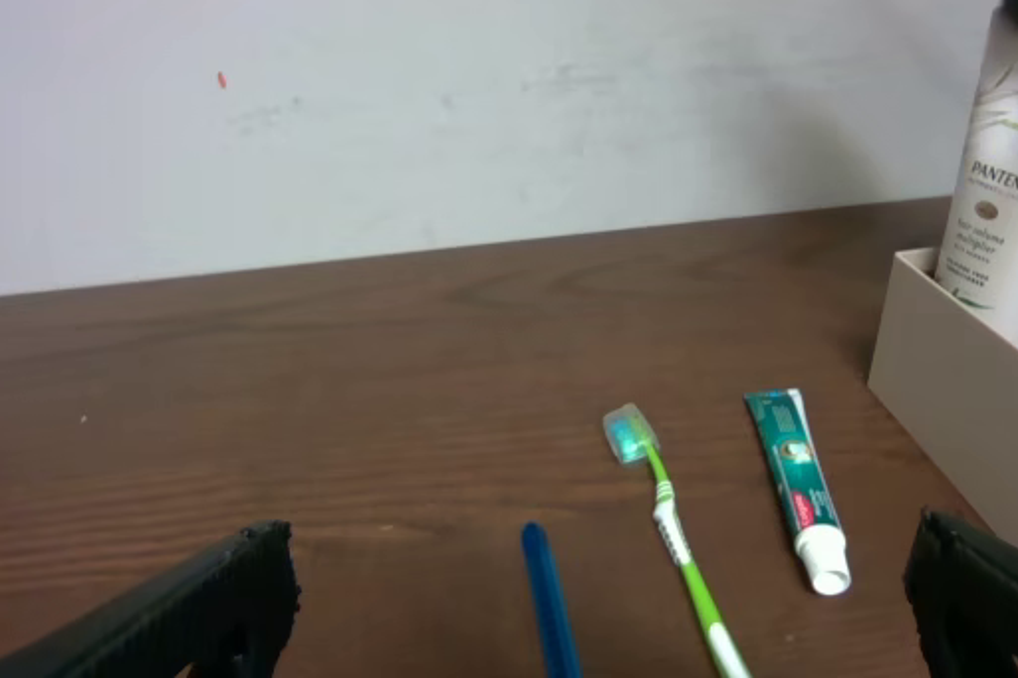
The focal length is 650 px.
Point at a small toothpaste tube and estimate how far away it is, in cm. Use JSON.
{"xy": [774, 407], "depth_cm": 36.7}
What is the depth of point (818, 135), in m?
0.618
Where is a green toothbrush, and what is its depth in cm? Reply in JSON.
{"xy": [630, 433], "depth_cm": 36.3}
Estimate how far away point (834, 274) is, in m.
0.532
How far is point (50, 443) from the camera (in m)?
0.399
